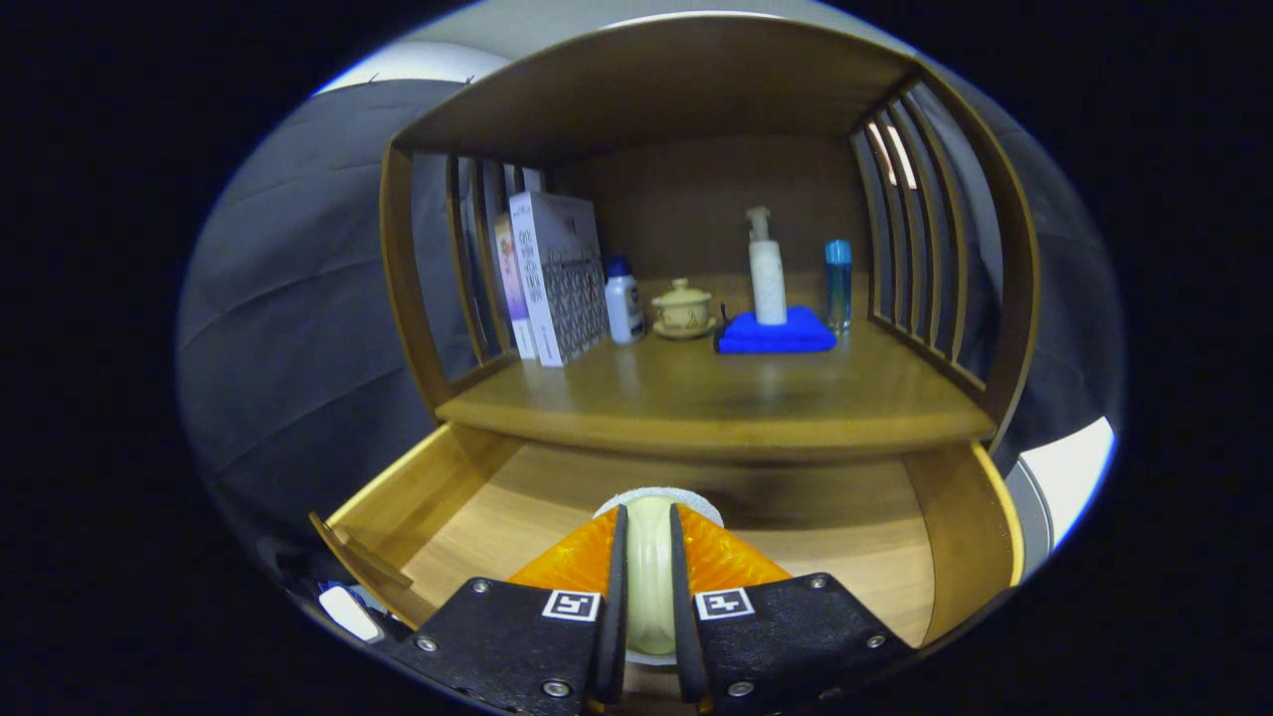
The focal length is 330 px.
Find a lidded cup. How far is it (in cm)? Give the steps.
Location: (682, 306)
Opposite edges: (653, 313), (709, 305)
Span in the image = √((709 - 653)² + (313 - 305)²) = 57 px
True span ≈ 7.3 cm
Distance from the camera = focal length · true span / span in the image = 330 · 7.3 / 57 = 42.3 cm
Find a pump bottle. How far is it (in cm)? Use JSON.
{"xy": [767, 268], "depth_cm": 38.3}
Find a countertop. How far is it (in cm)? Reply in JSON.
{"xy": [715, 399], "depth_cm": 26.3}
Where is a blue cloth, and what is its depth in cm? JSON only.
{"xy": [775, 333], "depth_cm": 34.6}
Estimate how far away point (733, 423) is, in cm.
22.4
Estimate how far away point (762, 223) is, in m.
0.373
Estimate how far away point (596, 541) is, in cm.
10.2
